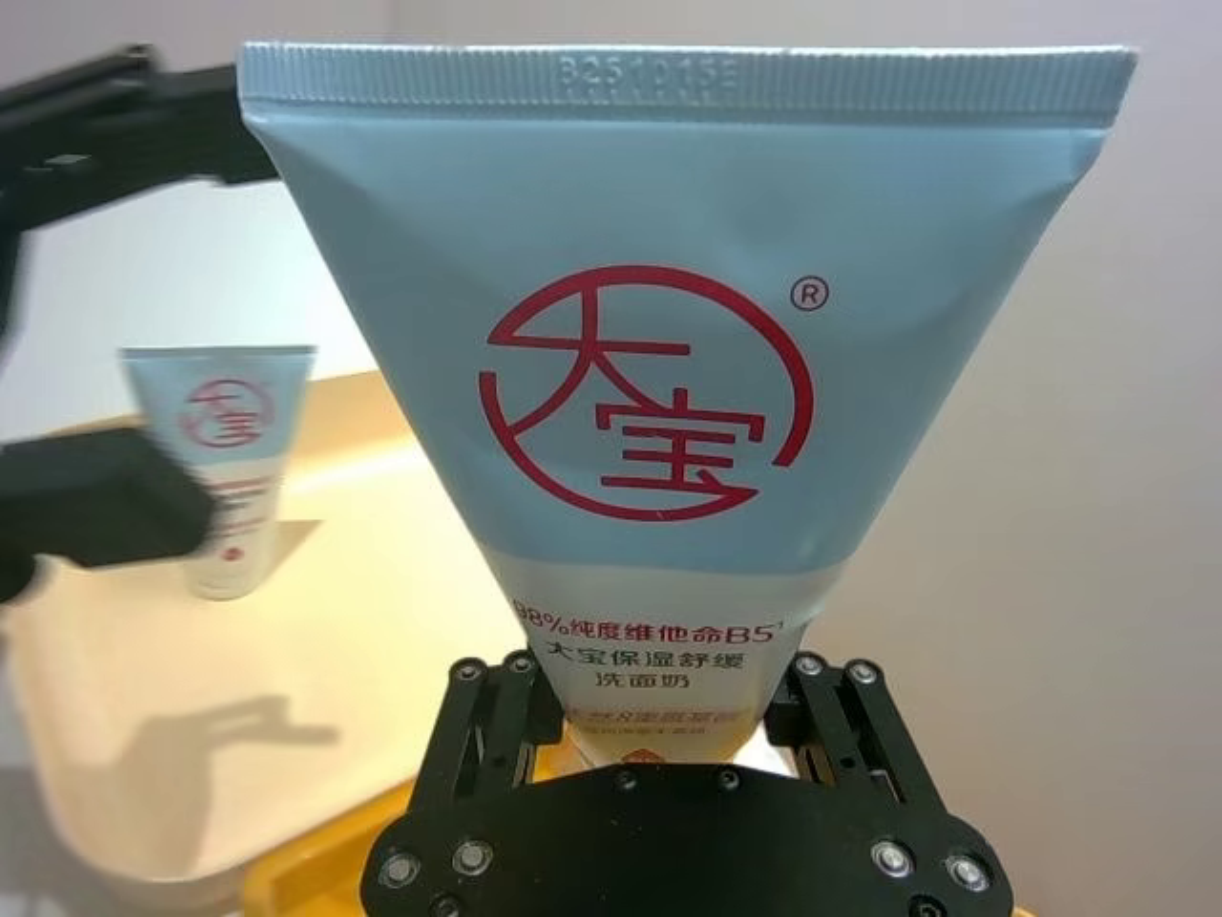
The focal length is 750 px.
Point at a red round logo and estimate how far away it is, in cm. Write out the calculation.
Position in the image: (676, 444)
Edge pixels: (480, 393), (814, 393)
Span in pixels = 814 - 480 = 334 px
Physical span: about 3.7 cm
Depth = focal length * physical span / span in pixels = 750 * 3.7 / 334 = 8.3 cm
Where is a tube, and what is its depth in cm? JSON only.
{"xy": [218, 405], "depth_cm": 34.3}
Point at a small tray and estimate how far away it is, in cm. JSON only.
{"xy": [205, 730], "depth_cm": 38.4}
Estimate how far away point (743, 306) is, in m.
0.073
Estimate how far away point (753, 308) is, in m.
0.074
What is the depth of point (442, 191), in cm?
6.8
